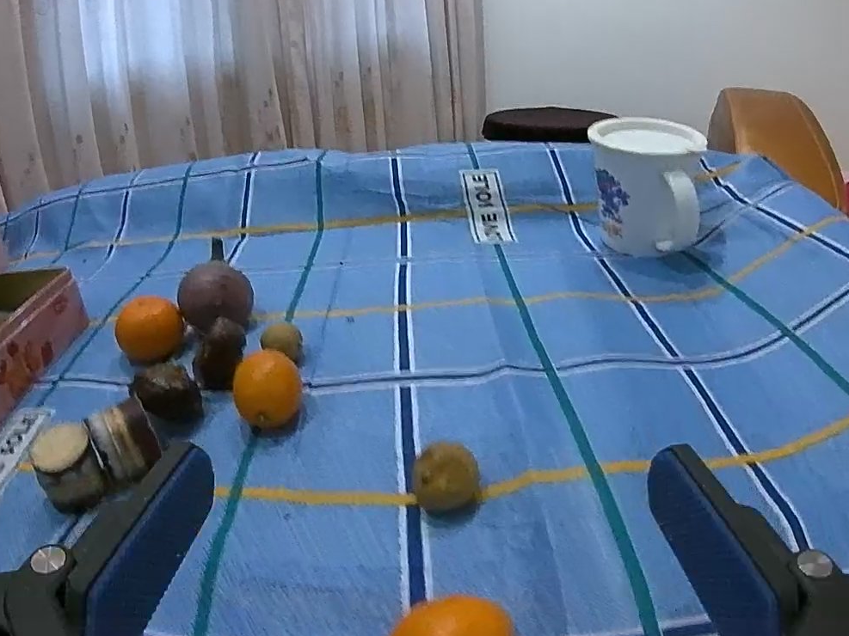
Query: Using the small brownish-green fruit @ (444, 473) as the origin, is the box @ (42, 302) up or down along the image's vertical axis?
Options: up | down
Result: up
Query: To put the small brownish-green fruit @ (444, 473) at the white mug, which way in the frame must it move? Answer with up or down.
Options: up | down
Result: up
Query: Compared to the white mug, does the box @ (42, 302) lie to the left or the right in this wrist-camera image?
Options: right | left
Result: left
